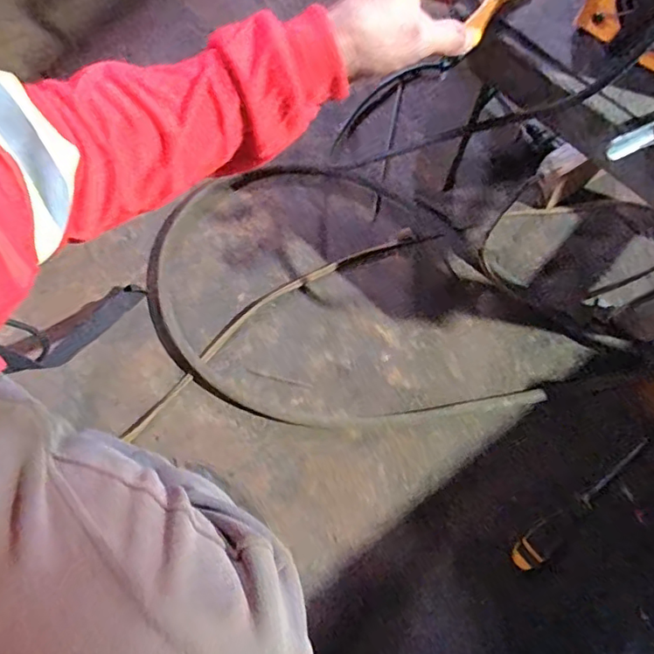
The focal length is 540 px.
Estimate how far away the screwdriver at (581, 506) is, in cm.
62.0
